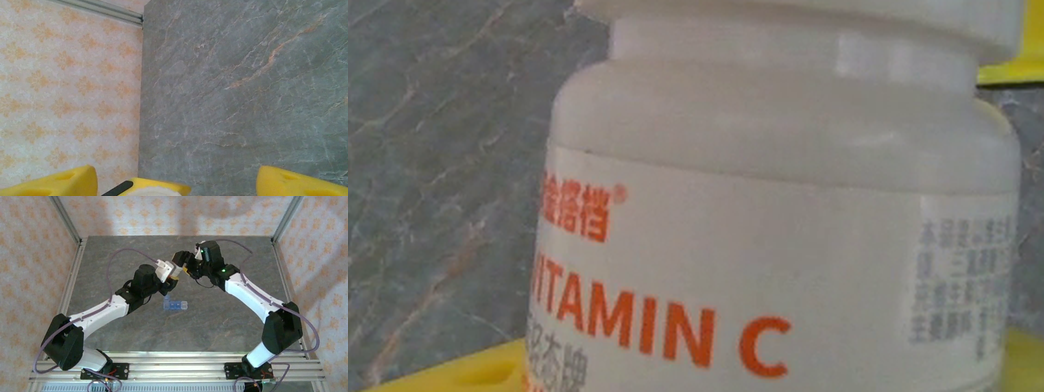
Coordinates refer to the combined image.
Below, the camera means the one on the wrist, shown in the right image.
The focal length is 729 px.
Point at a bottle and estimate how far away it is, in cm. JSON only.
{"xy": [781, 291], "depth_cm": 5.4}
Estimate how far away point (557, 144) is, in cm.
6.6
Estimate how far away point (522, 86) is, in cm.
39.4
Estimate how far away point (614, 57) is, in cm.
6.7
